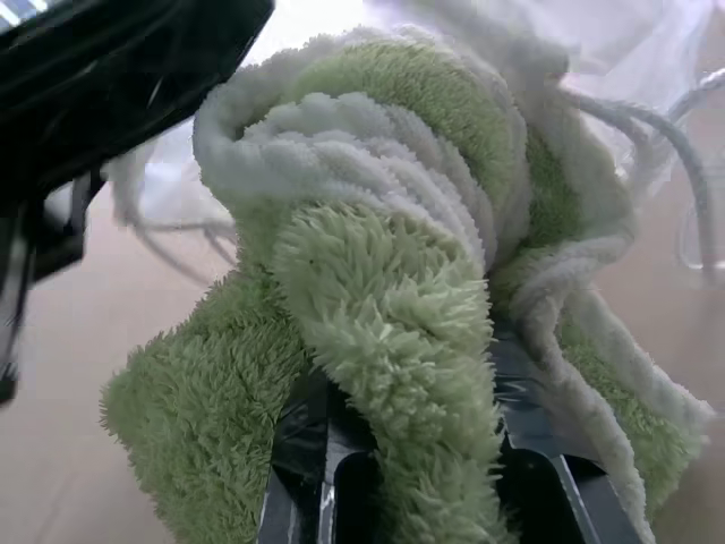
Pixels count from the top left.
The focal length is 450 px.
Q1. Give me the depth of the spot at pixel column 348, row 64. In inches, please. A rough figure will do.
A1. 3

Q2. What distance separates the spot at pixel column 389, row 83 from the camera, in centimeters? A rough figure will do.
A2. 8

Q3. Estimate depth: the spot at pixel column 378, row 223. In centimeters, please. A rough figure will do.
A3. 6

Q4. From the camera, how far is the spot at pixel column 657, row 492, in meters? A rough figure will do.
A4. 0.09

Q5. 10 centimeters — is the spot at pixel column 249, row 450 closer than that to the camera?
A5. yes

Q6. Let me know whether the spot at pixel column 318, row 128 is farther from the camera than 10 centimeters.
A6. no

